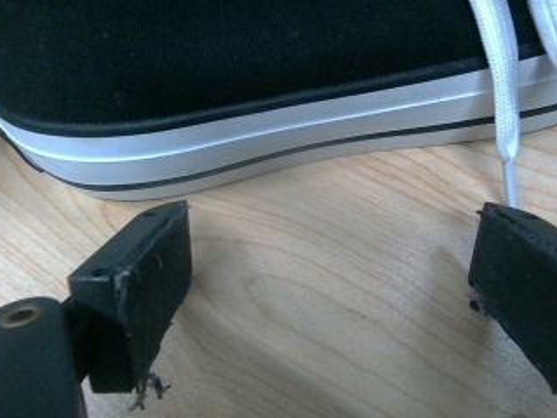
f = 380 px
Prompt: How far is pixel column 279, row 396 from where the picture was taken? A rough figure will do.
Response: 117 mm

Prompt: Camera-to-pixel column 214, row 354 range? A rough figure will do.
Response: 123 mm

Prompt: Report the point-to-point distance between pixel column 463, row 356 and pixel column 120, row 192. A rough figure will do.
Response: 128 mm

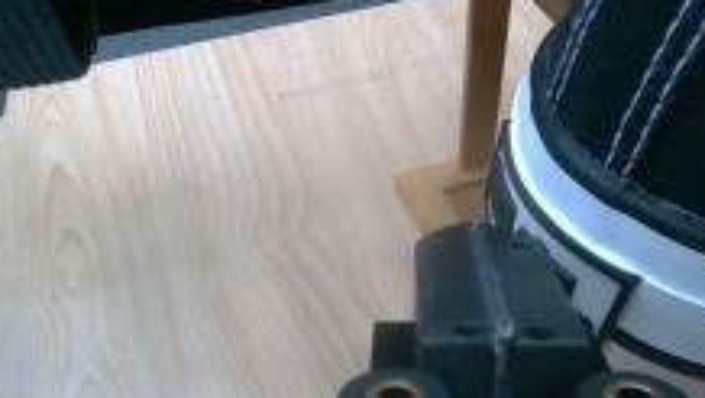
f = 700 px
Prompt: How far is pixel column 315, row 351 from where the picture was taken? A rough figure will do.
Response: 332 mm

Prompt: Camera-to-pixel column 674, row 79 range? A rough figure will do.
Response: 106 mm

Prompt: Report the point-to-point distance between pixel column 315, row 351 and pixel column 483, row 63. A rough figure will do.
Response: 161 mm

